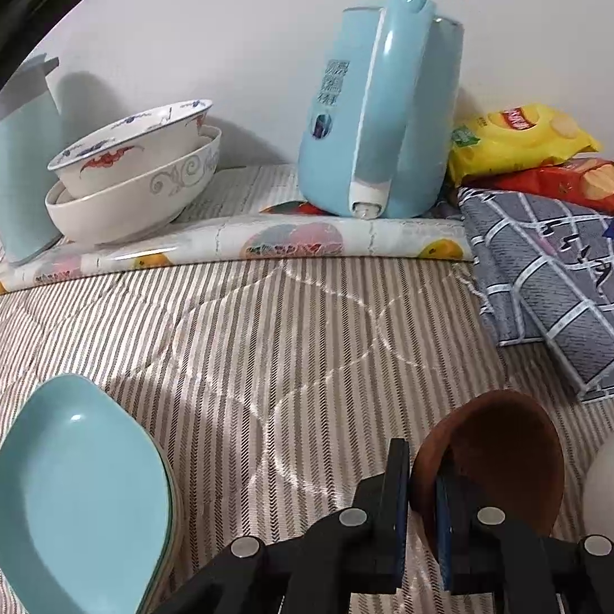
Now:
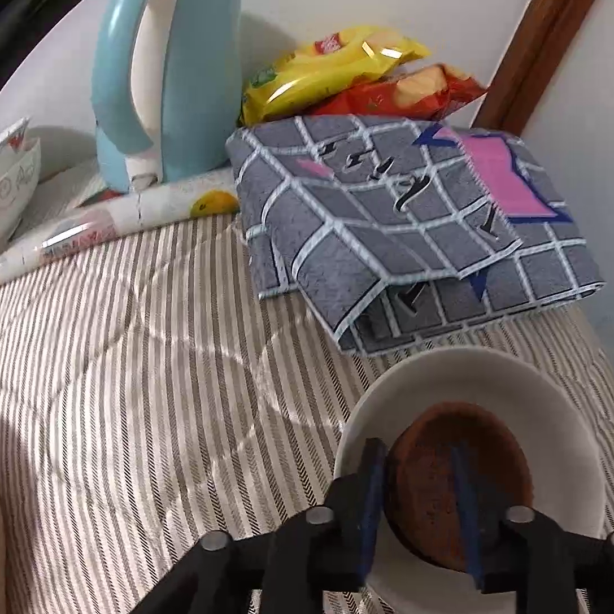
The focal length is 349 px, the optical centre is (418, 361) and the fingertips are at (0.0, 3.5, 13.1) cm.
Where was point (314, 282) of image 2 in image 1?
[573, 345]
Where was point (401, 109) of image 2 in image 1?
[588, 200]
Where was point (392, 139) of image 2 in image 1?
[590, 229]
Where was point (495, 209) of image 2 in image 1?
out of view
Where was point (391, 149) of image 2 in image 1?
[589, 238]
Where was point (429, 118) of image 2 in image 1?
[609, 213]
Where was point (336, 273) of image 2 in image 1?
[592, 341]
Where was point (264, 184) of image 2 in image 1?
[511, 251]
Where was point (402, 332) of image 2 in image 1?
[601, 388]
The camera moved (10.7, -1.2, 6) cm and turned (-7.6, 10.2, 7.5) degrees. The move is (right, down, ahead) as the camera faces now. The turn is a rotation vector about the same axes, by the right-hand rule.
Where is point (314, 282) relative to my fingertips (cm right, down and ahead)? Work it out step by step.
Same point in image 1: (573, 345)
Lens distortion: too large to triangulate
Estimated depth ≈ 15.7 cm
Right of the camera ≈ -4.9 cm
Down from the camera ≈ -3.7 cm
From the fingertips = (right, down, depth) − fingertips = (-4.9, -3.7, 15.7) − (0.0, 3.5, 13.1) = (-4.9, -7.2, 2.6) cm
Between the fingers? no
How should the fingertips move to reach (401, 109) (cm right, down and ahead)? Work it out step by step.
Same point in image 1: (588, 200)
Lens distortion: too large to triangulate
Estimated depth ≈ 22.5 cm
Right of the camera ≈ -1.3 cm
Down from the camera ≈ -20.2 cm
From the fingertips = (right, down, depth) − fingertips = (-1.3, -20.2, 22.5) − (0.0, 3.5, 13.1) = (-1.3, -23.7, 9.4) cm
Between the fingers? no
